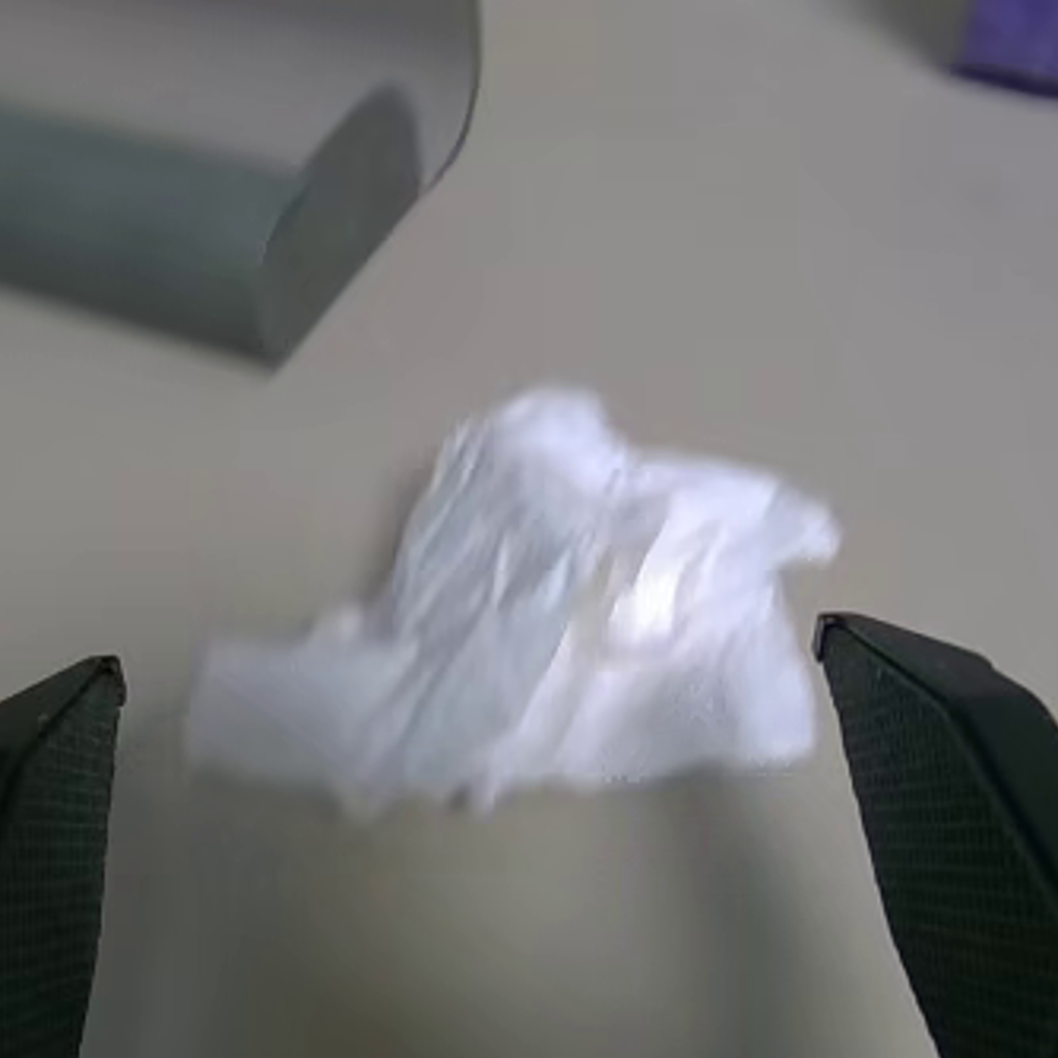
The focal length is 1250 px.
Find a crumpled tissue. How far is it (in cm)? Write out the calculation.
Pixel: (524, 638)
Edges: (500, 405), (521, 791)
Apparent span = √((521 − 500)² + (791 − 405)²) = 387 px
True span ≈ 5.7 cm
Depth = focal length × true span ÷ apparent span = 1250 × 5.7 ÷ 387 = 18.4 cm
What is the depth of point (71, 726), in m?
0.12
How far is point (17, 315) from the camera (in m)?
0.24
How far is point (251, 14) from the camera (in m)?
0.28
